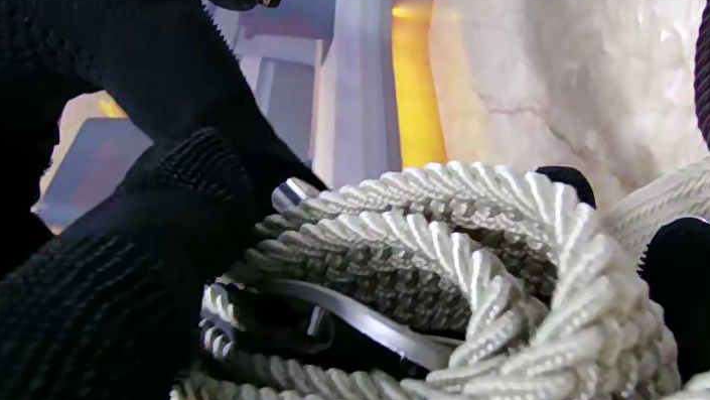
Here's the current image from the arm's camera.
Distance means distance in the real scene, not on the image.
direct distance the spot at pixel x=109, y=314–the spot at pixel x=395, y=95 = 74.4 centimetres
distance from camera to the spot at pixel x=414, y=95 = 79.3 centimetres
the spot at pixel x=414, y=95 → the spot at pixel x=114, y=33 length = 70.0 centimetres
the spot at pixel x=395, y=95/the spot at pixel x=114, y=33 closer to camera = the spot at pixel x=114, y=33
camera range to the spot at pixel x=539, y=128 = 40.6 centimetres
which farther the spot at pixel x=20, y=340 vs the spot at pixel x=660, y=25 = the spot at pixel x=660, y=25
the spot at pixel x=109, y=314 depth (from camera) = 6.4 centimetres
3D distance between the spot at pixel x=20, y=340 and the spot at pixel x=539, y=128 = 39.3 centimetres
